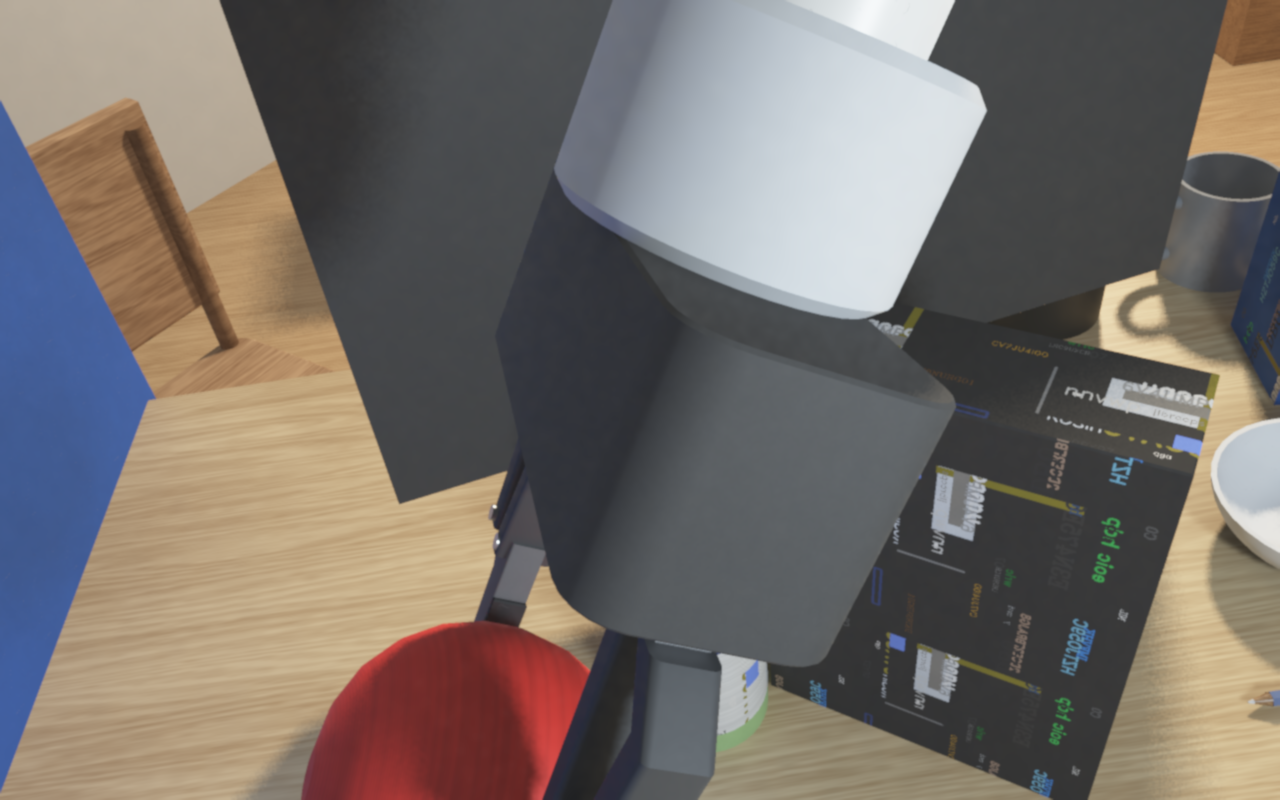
What's the camera depth reading for the box at (1019, 553)? Use inches. Answer in a sentence.
The distance between the camera and the box at (1019, 553) comes out to 16.3 inches.
Find which of pixel (407, 17) and the mug at (1215, 223) lies farther from the camera. Answer in a sentence.
Of pixel (407, 17) and the mug at (1215, 223), the one farther from the camera is the mug at (1215, 223).
Distance of pixel (317, 220) from the lens? Use inches. Answer in a sentence.
The depth of pixel (317, 220) is 18.8 inches.
distance from camera to pixel (865, 333)? Use inches. Answer in a sentence.
The depth of pixel (865, 333) is 7.3 inches.
Distance of pixel (139, 6) from the lens? Use inches. Answer in a sentence.
Pixel (139, 6) is at a depth of 104.9 inches.
Is it pixel (42, 280) or pixel (478, 627) that's closer to the camera? Answer in a sentence.
Of pixel (42, 280) and pixel (478, 627), the shallower in depth is pixel (478, 627).
Less than 40 inches from the camera: is that where pixel (809, 700) is? (yes/no)
Yes
